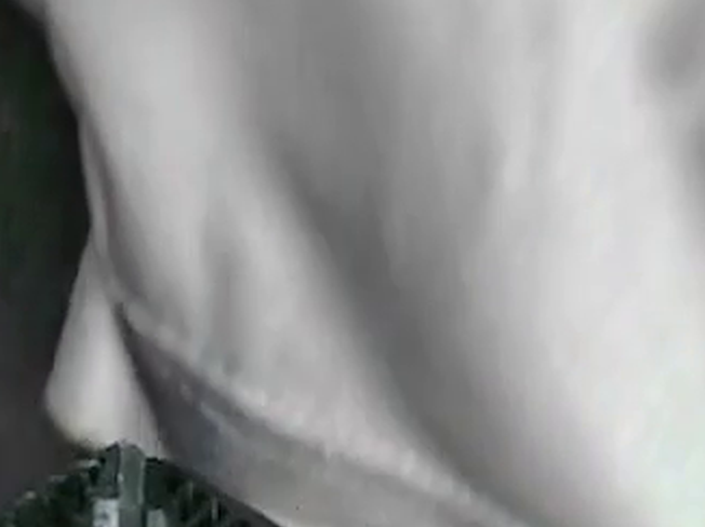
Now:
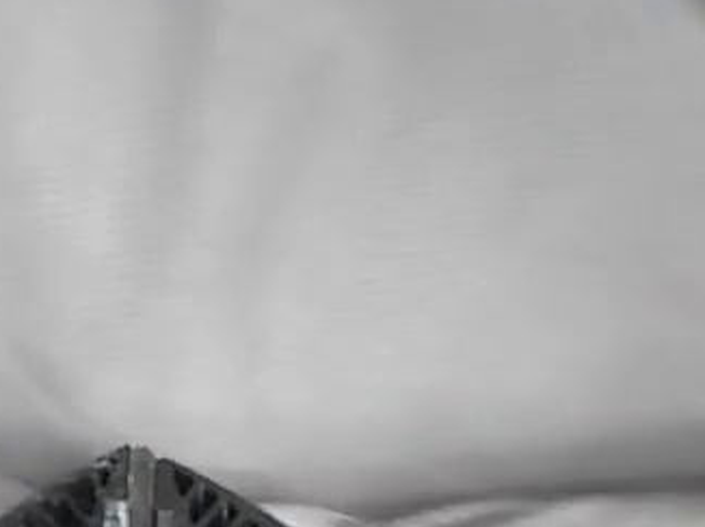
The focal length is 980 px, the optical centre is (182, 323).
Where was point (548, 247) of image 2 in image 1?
out of view
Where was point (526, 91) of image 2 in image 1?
out of view
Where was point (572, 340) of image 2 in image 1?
out of view
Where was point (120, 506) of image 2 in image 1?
moved
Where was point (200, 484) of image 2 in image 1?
moved
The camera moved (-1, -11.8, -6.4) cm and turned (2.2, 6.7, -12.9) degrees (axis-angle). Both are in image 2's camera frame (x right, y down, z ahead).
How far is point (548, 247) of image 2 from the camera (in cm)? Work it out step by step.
Same point in image 1: out of view, so can't triangulate
Depth by eye: about 13.3 cm
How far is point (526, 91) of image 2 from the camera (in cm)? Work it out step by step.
Same point in image 1: out of view, so can't triangulate
Depth by eye: about 12.7 cm
